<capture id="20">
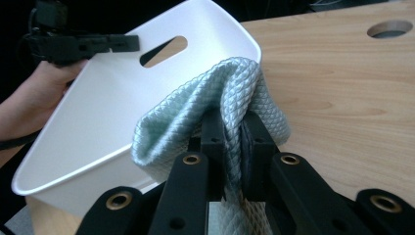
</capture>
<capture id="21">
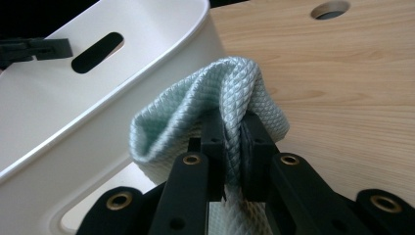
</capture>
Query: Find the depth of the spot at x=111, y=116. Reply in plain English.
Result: Roughly 11 cm from the viewpoint.
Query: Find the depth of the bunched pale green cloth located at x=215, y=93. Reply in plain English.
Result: 10 cm from the camera.
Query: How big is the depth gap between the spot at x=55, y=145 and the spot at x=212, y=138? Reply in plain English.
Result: Depth difference is 2 cm.
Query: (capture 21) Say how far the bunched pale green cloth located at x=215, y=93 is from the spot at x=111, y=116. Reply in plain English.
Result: Straight line: 5 cm.
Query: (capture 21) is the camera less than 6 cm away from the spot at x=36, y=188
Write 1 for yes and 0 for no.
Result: 0
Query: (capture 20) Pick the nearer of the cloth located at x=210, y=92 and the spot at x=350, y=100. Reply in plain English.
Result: The cloth located at x=210, y=92 is nearer the lens.
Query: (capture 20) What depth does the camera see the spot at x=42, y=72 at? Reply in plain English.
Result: I'd estimate 30 cm.
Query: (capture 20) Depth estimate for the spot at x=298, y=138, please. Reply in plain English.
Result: It's 24 cm away.
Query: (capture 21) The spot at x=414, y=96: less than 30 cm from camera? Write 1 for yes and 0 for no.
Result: 1
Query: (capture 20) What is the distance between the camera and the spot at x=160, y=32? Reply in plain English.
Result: Approximately 32 cm.
